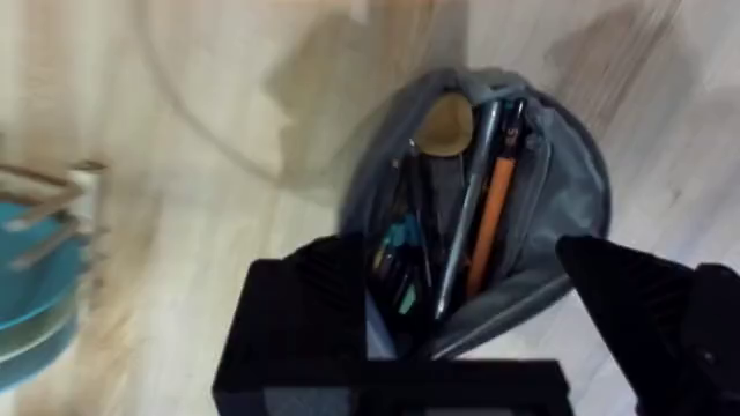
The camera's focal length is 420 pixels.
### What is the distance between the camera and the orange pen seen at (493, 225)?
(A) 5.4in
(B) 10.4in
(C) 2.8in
(B) 10.4in

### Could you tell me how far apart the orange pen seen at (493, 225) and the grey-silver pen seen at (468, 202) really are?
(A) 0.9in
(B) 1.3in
(A) 0.9in

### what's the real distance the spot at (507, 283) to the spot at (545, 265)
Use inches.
1.0in

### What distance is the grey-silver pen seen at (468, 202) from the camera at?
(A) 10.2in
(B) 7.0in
(A) 10.2in

